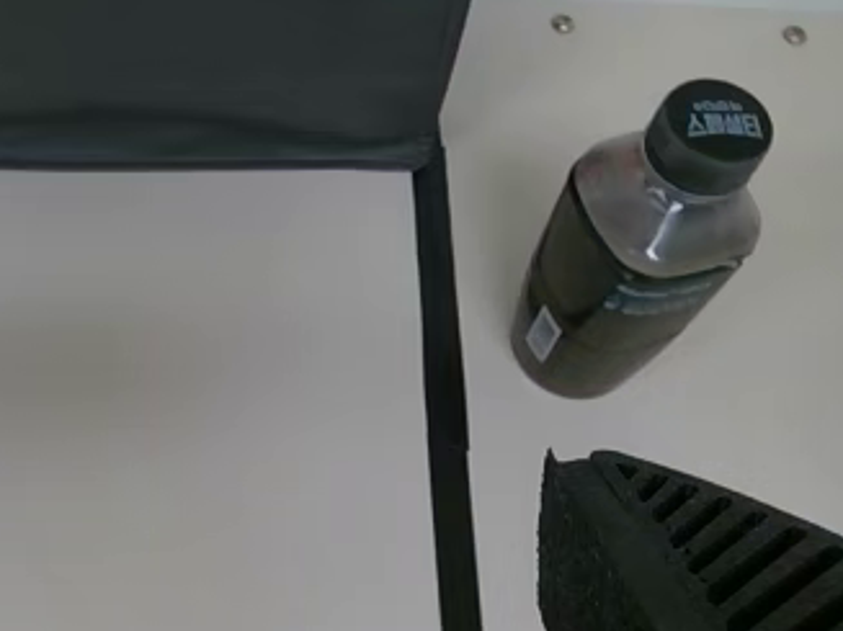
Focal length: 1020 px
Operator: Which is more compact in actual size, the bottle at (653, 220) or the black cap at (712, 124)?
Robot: the black cap
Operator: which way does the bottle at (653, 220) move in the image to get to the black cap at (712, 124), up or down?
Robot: up
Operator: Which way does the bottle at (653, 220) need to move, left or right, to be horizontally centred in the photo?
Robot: left
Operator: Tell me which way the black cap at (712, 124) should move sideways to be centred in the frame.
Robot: left
